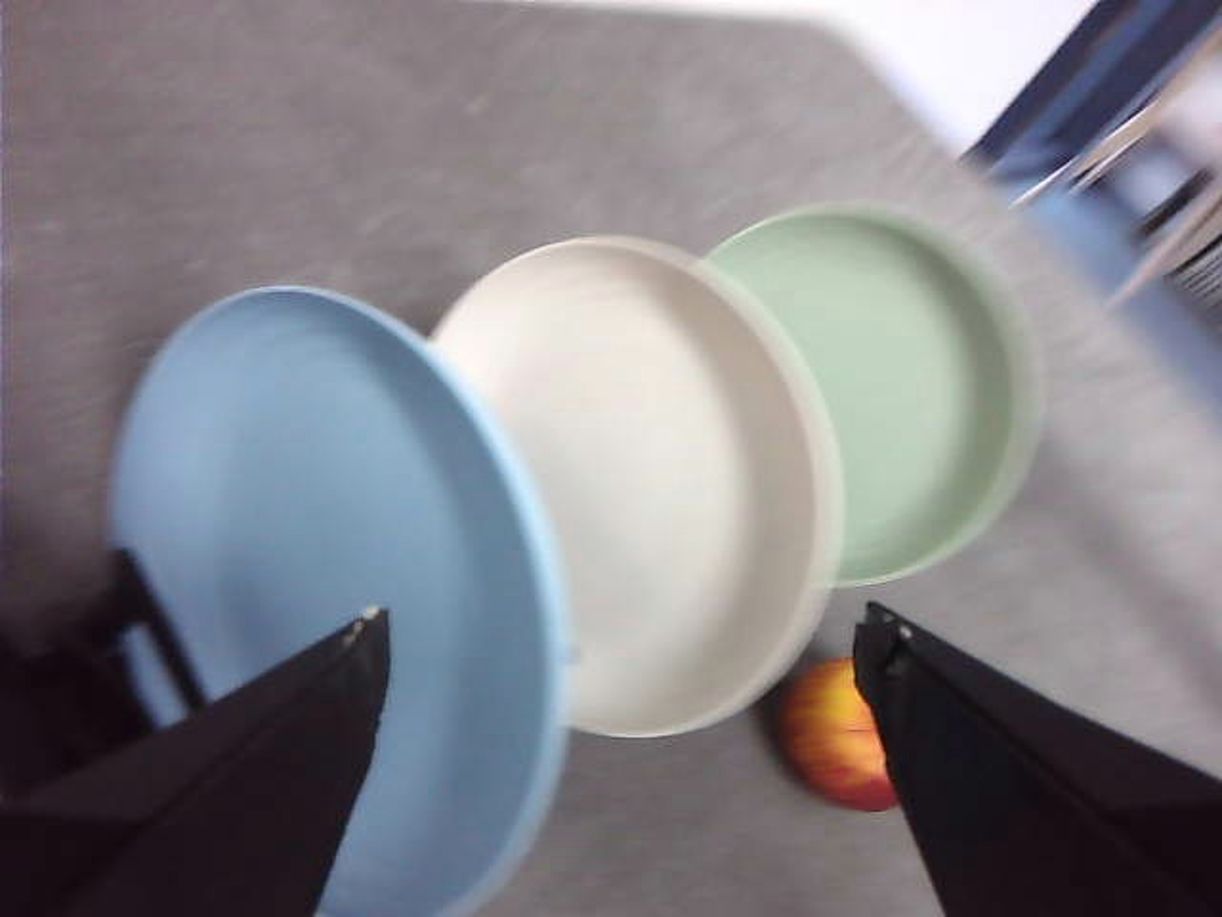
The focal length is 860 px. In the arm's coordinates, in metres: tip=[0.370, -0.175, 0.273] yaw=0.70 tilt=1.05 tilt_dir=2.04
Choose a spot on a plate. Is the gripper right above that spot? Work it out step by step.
Plate: at (312, 476)
Going straight down, the gripper lands at: (421, 869)
Gap right in the image: about -0.055 m
Gap up in the image: about 0.116 m
Image right, in the arm's axes = (cos(yaw), sin(yaw)) = (cos(0.70), sin(0.70)) = (0.765, 0.644)
Image up, in the arm's axes = (-sin(yaw), cos(yaw)) = (-0.644, 0.765)
Move = gap right * image right + gap up * image up = -0.055 * (0.765, 0.644) + 0.116 * (-0.644, 0.765) = (-0.117, 0.053) m
Target = tip + move = (0.370, -0.175) + (-0.117, 0.053) = (0.253, -0.122) m
Length of the move = sqrt((-0.117)^2 + 0.053^2) = 0.128 m
Lined up (within 0.02 m)? 0.128 >= 0.02, so no
